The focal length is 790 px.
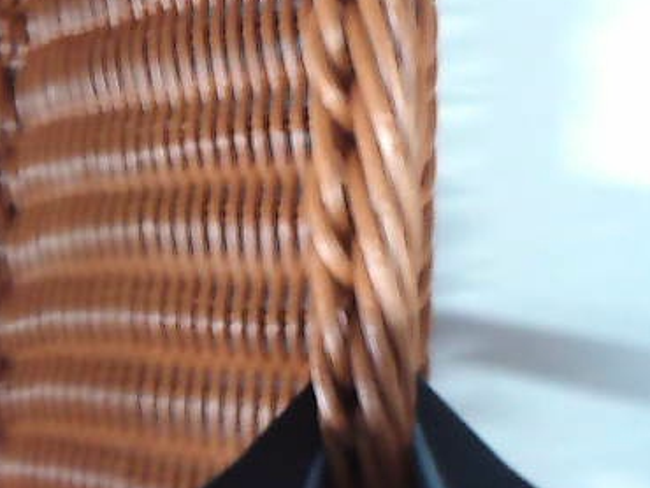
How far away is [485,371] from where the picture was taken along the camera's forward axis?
184 mm

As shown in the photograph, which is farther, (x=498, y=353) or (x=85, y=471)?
(x=85, y=471)

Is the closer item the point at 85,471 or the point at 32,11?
the point at 85,471

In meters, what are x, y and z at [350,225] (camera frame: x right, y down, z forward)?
(0.003, -0.003, 0.108)

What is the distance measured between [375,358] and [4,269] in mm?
187

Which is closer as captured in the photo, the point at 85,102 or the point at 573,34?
the point at 573,34

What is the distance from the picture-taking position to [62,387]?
23.9cm

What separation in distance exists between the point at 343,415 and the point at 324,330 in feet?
0.037

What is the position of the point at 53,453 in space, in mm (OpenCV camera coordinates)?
(-79, 62, 239)

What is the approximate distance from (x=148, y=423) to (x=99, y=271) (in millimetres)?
46

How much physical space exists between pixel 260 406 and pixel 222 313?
0.085 feet

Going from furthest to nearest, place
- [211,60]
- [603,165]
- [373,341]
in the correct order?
1. [211,60]
2. [603,165]
3. [373,341]

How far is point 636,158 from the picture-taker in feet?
0.553

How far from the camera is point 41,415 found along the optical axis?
24.3 cm

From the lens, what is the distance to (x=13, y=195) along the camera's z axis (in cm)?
25.6

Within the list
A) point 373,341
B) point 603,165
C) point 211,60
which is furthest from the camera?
point 211,60

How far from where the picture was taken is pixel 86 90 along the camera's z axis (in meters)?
0.238

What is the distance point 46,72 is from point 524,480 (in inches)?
8.04

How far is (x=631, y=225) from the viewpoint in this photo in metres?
0.168

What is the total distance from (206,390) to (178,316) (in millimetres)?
21

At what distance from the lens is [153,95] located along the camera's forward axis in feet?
0.734

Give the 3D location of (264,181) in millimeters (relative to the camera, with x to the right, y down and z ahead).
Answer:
(-15, -16, 203)

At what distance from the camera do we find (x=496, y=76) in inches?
7.37
